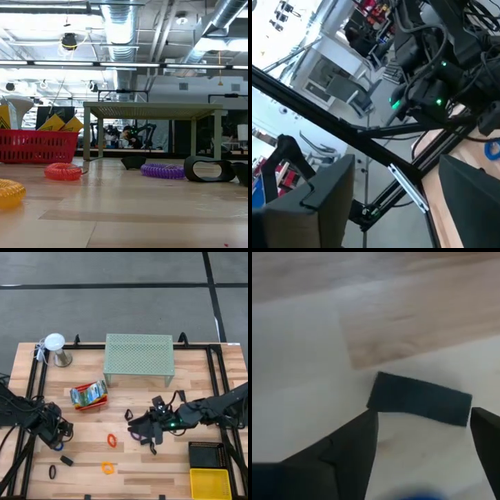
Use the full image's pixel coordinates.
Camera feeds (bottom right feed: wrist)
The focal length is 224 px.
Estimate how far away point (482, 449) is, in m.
0.093
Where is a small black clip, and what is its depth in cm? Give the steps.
Position in the image: (418, 399)
Opposite edges: (417, 415), (424, 381)
Size in the image = √((424 − 417)² + (415 − 381)²) = 35 px
Actual size ≈ 2.0 cm
Depth = focal length × actual size ÷ size in the image = 224 × 2.0 ÷ 35 = 12.8 cm
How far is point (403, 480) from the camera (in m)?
0.138
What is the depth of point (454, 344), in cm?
13.3
